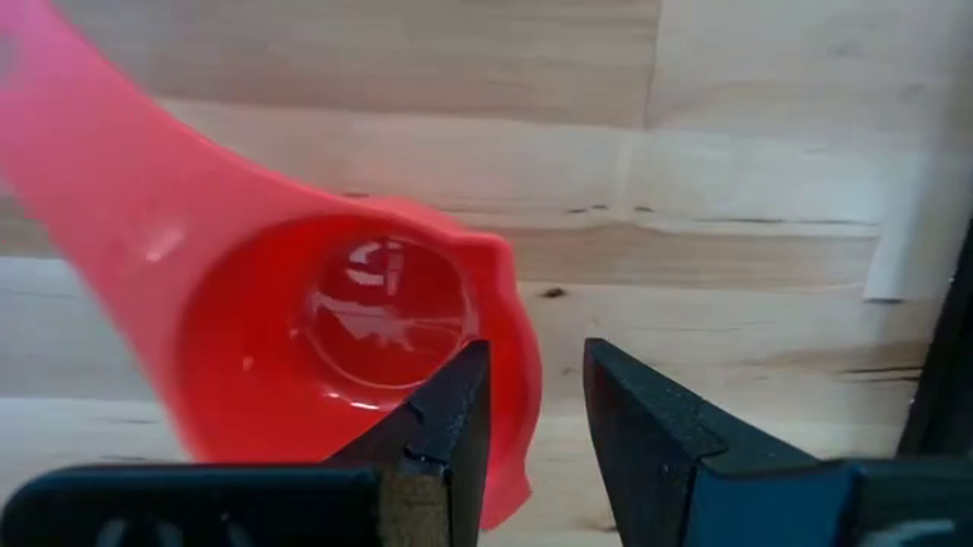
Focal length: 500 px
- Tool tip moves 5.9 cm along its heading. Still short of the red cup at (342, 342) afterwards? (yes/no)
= No.
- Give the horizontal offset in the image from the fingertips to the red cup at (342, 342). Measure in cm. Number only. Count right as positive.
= -5.3
